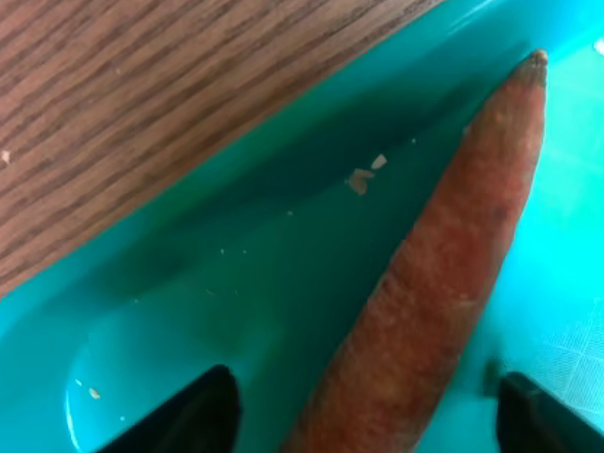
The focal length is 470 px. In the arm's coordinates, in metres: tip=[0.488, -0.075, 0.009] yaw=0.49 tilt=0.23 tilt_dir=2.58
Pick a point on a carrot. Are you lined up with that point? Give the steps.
Carrot: at (365, 417)
Going straight down, the gripper lands at: (363, 390)
Error right in the picture ≈ 0.000 m
Error up in the picture ≈ 0.001 m
Picture right, in the arm's axes = (cos(yaw), sin(yaw)) = (cos(0.49), sin(0.49)) = (0.882, 0.471)
Picture up, in the arm's axes = (-sin(yaw), cos(yaw)) = (-0.471, 0.882)
Move = error right × picture right + error up × picture up = 0.000 × (0.882, 0.471) + 0.001 × (-0.471, 0.882) = (0.000, 0.001) m
New position = tip + move = (0.488, -0.075) + (0.000, 0.001) = (0.488, -0.074) m
Length of the move = √(0.000² + 0.001²) = 0.001 m
Lined up (within 0.02 m)? 0.001 < 0.02, so yes
